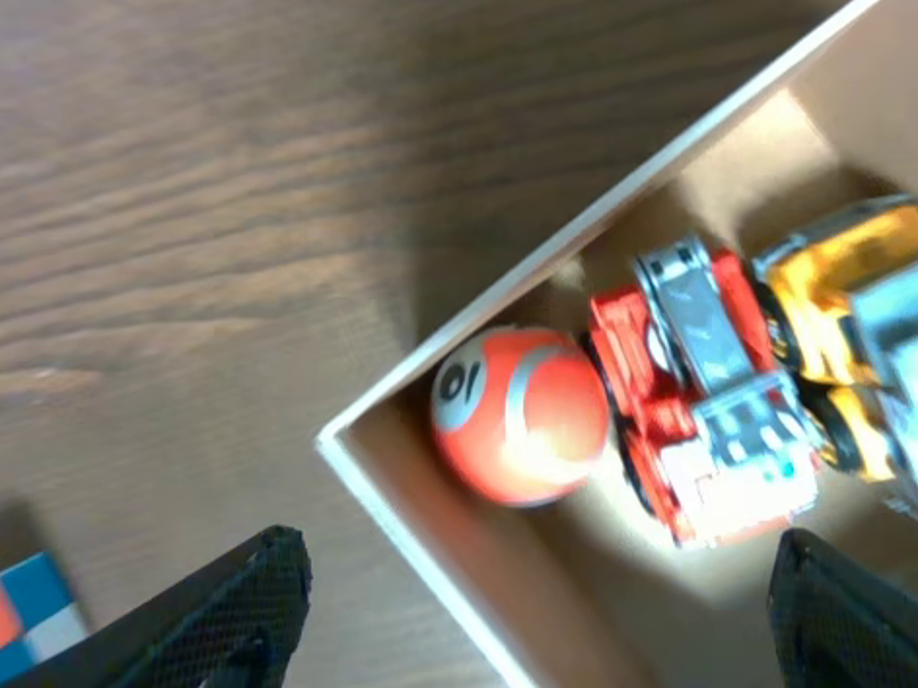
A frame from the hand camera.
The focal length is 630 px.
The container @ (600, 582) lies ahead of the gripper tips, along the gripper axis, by 11.7 cm.
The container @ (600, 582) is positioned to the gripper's right.
